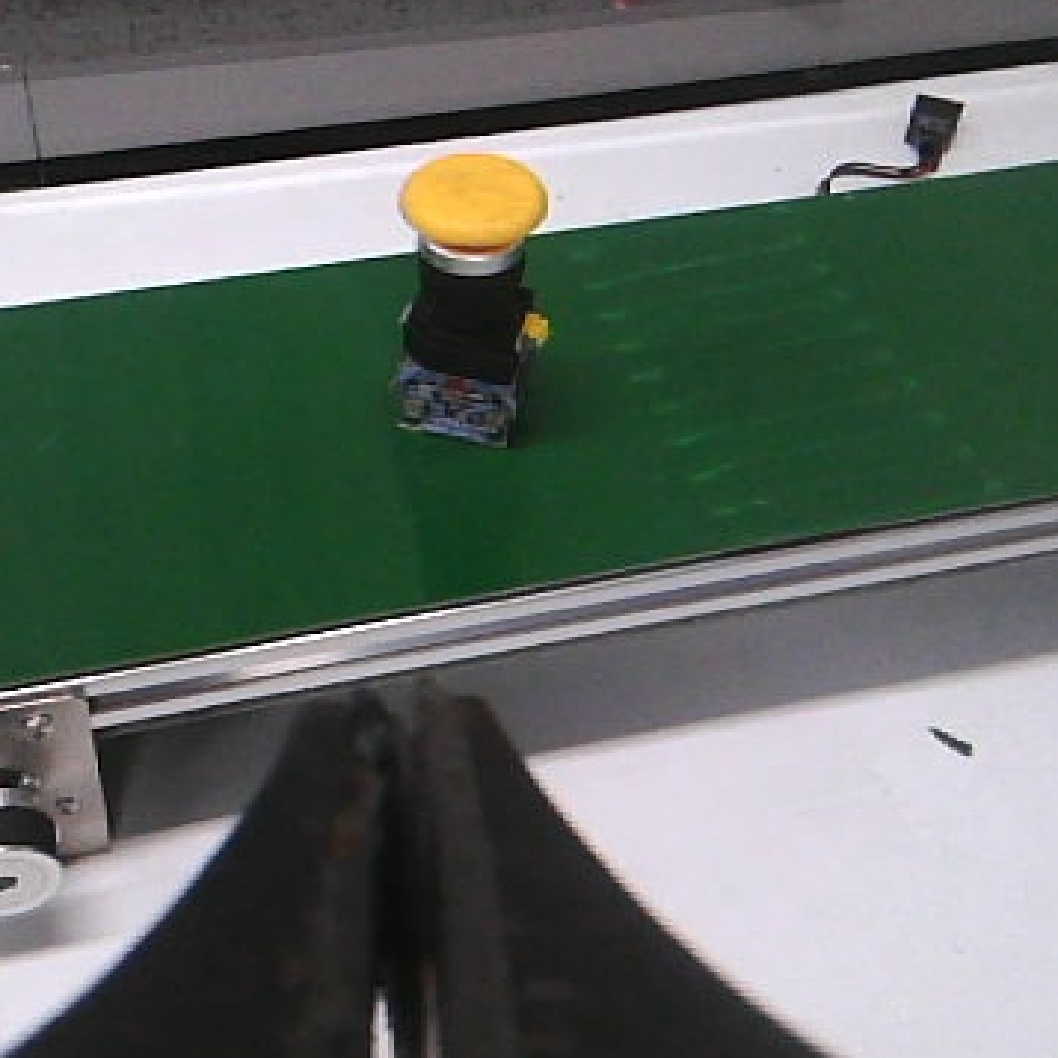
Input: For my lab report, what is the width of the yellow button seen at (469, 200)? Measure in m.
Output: 0.036 metres
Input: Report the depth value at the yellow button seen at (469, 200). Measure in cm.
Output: 35.8 centimetres
